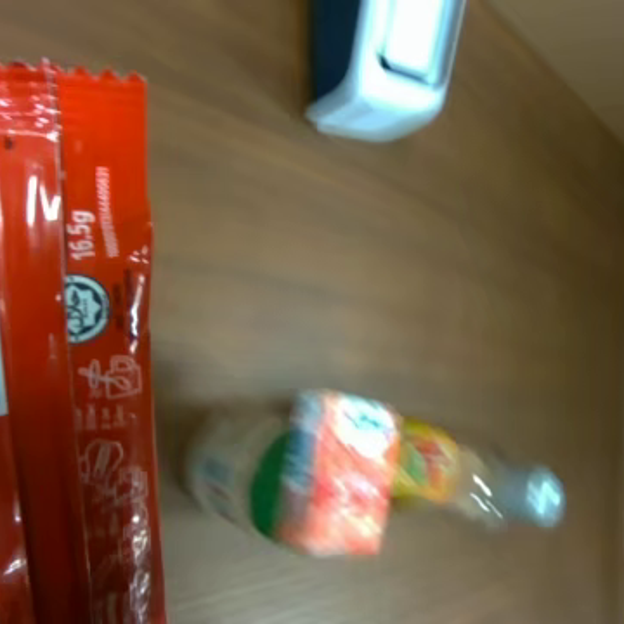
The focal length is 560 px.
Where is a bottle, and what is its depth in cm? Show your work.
Location: (501, 493)
Edges: (471, 519), (487, 454)
Span in the image = sqrt((487 - 471)^2 + (519 - 454)^2) = 67 px
Real span: about 4.2 cm
Depth = focal length * real span / span in the image = 560 * 4.2 / 67 = 35.1 cm
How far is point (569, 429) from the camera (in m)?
0.73
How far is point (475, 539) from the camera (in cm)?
56.4
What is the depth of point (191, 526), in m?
0.33
